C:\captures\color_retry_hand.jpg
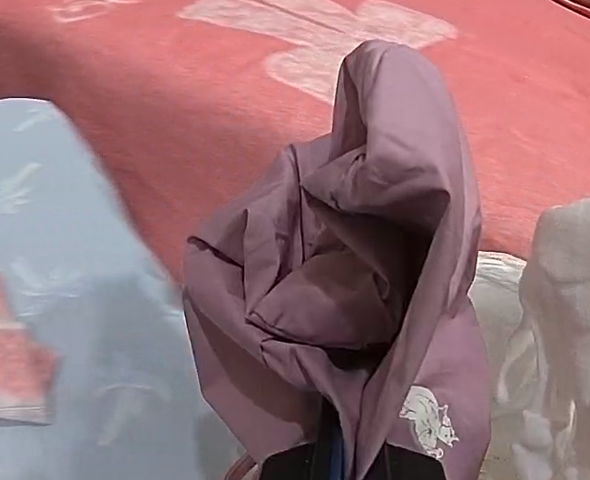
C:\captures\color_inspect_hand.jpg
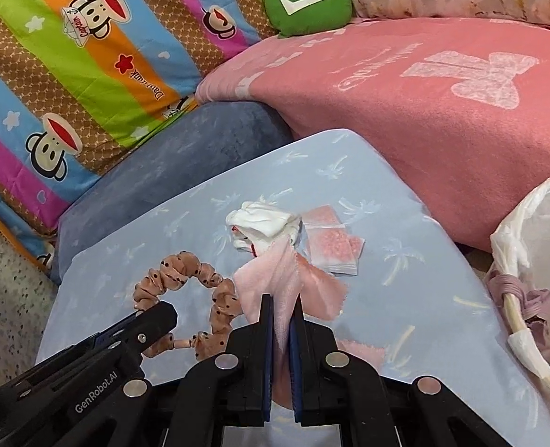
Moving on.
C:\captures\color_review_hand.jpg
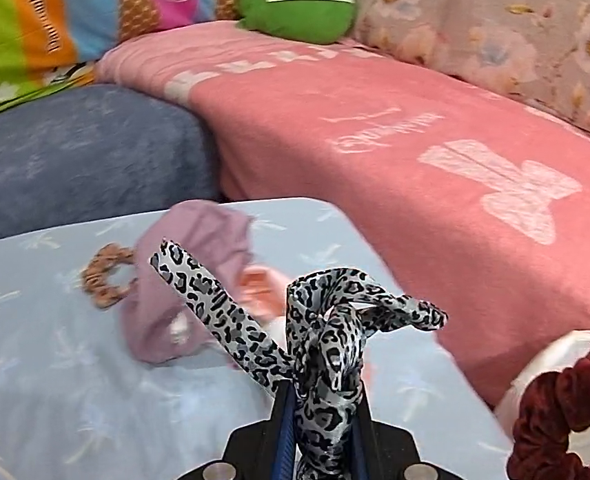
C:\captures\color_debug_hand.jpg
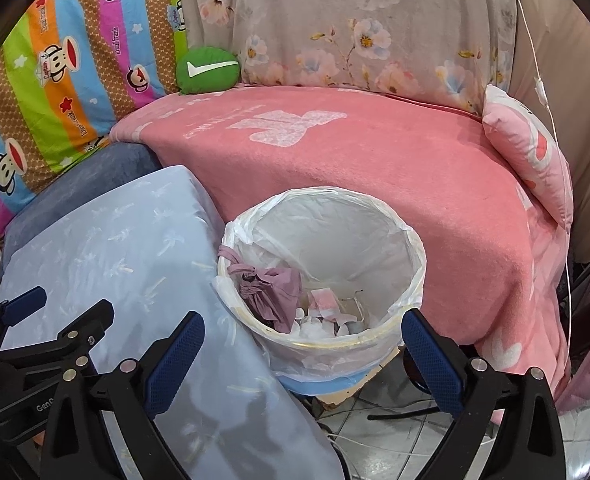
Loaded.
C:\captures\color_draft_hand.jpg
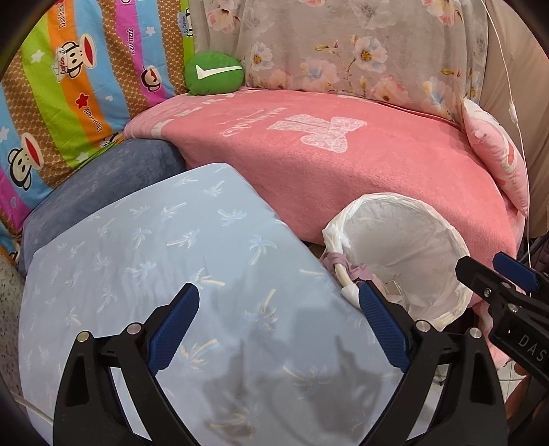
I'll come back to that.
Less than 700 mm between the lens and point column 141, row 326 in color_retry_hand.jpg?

Yes.

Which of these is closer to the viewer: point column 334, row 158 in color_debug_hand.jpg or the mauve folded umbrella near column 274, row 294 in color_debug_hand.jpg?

Looking at point column 334, row 158 in color_debug_hand.jpg and the mauve folded umbrella near column 274, row 294 in color_debug_hand.jpg, the camera sits closer to the mauve folded umbrella near column 274, row 294 in color_debug_hand.jpg.

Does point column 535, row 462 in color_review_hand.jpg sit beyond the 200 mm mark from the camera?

No.

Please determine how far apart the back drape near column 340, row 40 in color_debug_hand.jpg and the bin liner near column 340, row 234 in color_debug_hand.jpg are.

Between the back drape near column 340, row 40 in color_debug_hand.jpg and the bin liner near column 340, row 234 in color_debug_hand.jpg, the distance is 842 mm.

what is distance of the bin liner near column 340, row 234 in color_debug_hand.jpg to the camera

The bin liner near column 340, row 234 in color_debug_hand.jpg appears at a camera distance of 407 mm.

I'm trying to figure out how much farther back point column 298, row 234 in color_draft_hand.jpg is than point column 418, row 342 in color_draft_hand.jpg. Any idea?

With point column 418, row 342 in color_draft_hand.jpg set to zero depth, point column 298, row 234 in color_draft_hand.jpg sits at 472 mm.

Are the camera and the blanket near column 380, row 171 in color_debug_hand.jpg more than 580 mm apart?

No.

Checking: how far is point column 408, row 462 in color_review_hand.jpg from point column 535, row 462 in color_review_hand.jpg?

The distance separating point column 408, row 462 in color_review_hand.jpg and point column 535, row 462 in color_review_hand.jpg is roughly 104 mm.

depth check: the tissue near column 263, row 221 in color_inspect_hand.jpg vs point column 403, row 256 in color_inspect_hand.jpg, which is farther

Given the tissue near column 263, row 221 in color_inspect_hand.jpg and point column 403, row 256 in color_inspect_hand.jpg, the farther one from the lens is the tissue near column 263, row 221 in color_inspect_hand.jpg.

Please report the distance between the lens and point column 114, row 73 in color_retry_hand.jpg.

Point column 114, row 73 in color_retry_hand.jpg is at a depth of 433 mm.

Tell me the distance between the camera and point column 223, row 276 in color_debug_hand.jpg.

Judging by eye, point column 223, row 276 in color_debug_hand.jpg is 252 mm from the camera.

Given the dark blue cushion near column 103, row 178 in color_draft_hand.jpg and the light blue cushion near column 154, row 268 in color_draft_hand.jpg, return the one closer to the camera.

Of the dark blue cushion near column 103, row 178 in color_draft_hand.jpg and the light blue cushion near column 154, row 268 in color_draft_hand.jpg, the one in front from the camera's view is the light blue cushion.

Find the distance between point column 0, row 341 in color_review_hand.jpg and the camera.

Judging by eye, point column 0, row 341 in color_review_hand.jpg is 309 mm from the camera.

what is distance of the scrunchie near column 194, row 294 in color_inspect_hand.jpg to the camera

The scrunchie near column 194, row 294 in color_inspect_hand.jpg lies at roughly 325 mm from the camera.

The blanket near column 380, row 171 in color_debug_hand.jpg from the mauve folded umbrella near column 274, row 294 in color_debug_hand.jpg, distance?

The distance of the blanket near column 380, row 171 in color_debug_hand.jpg from the mauve folded umbrella near column 274, row 294 in color_debug_hand.jpg is about 249 mm.

